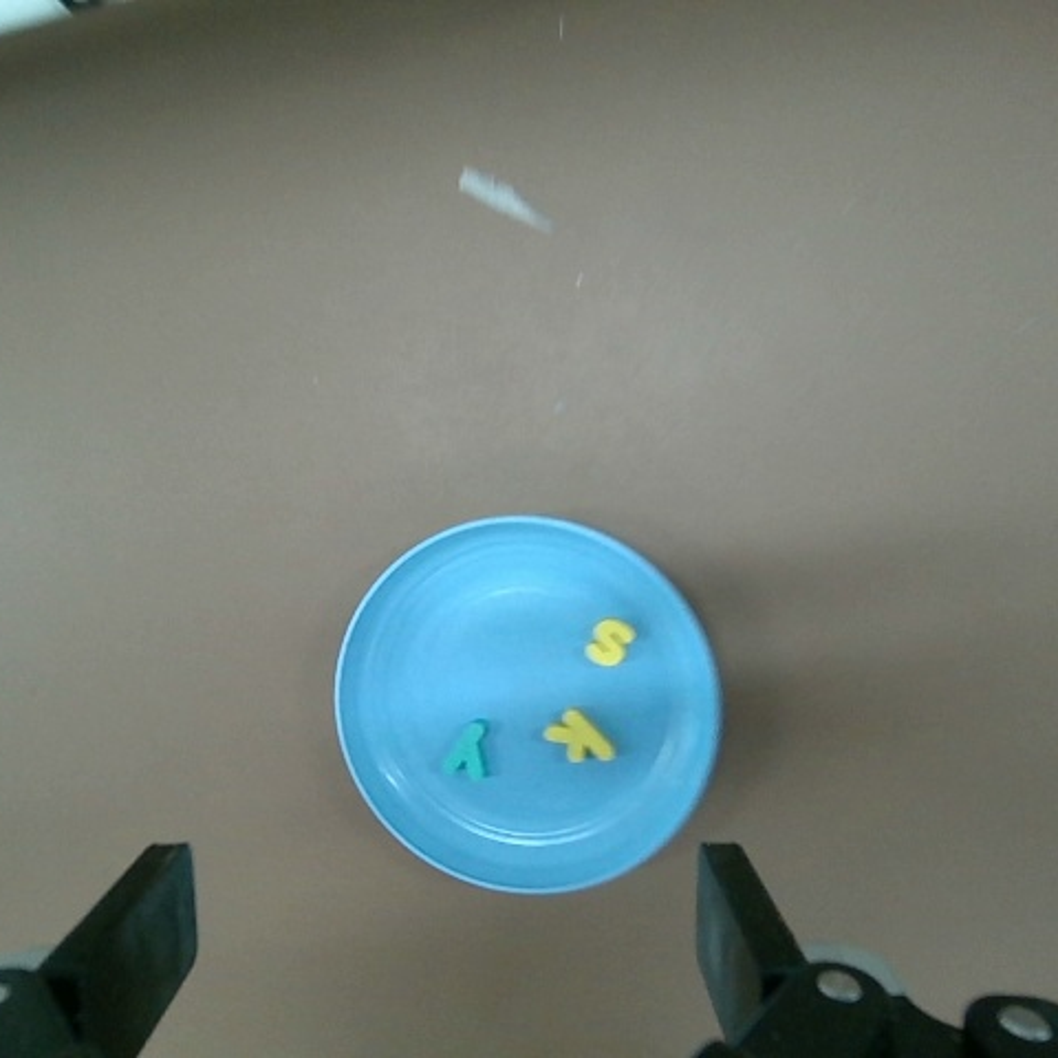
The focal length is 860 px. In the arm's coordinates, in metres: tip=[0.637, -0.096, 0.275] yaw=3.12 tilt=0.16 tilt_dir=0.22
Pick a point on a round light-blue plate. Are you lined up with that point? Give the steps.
Round light-blue plate: at (395, 660)
Going straight down, the gripper lands at: (570, 588)
Offset right in the image ≈ -0.093 m
Offset up in the image ≈ -0.038 m
Image right, in the arm's axes = (cos(yaw), sin(yaw)) = (cos(3.12), sin(3.12)) = (-1.000, 0.022)
Image up, in the arm's axes = (-sin(yaw), cos(yaw)) = (-0.022, -1.000)
Move = offset right × image right + offset up × image up = -0.093 × (-1.000, 0.022) + (-0.038) × (-0.022, -1.000) = (0.094, 0.036) m
Target = tip + move = (0.637, -0.096) + (0.094, 0.036) = (0.731, -0.060) m
Length of the move = √(0.094² + 0.036²) = 0.101 m
Lined up (within 0.02 m)? 0.101 ≥ 0.02, so no
